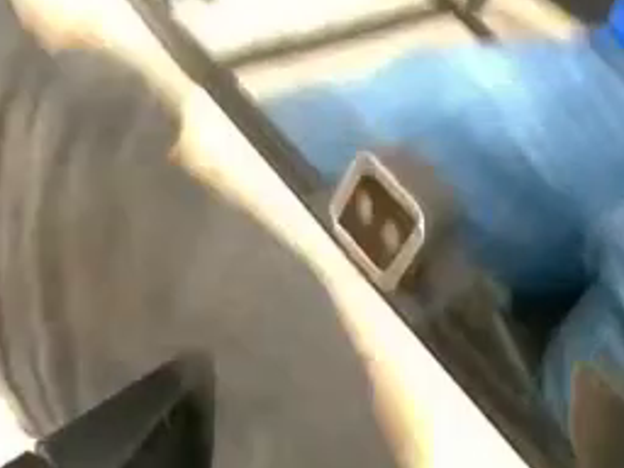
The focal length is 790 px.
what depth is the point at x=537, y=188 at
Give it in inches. approx. 23.6 inches
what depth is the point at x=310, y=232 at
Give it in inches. approx. 14.6 inches
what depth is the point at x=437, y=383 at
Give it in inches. approx. 13.1 inches
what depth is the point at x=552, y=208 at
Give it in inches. approx. 23.7 inches
